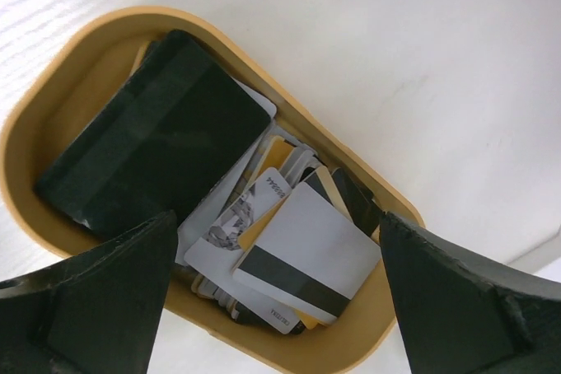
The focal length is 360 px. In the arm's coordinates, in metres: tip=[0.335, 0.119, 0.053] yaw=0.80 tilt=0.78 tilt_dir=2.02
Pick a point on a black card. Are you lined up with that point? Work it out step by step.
Black card: pixel (147, 159)
Spot straight below the gripper: (264, 207)
Error right in the picture ≈ -0.050 m
Error up in the picture ≈ 0.024 m
Picture right, in the arm's axes = (cos(yaw), sin(yaw)) = (cos(0.80), sin(0.80)) = (0.697, 0.717)
Picture up, in the arm's axes = (-sin(yaw), cos(yaw)) = (-0.717, 0.697)
Move = error right × picture right + error up × picture up = -0.050 × (0.697, 0.717) + 0.024 × (-0.717, 0.697) = (-0.052, -0.019) m
New position = tip + move = (0.335, 0.119) + (-0.052, -0.019) = (0.283, 0.100) m
Distance to move = √((-0.052)² + (-0.019)²) = 0.055 m
Lined up (within 0.02 m)? 0.055 ≥ 0.02, so no
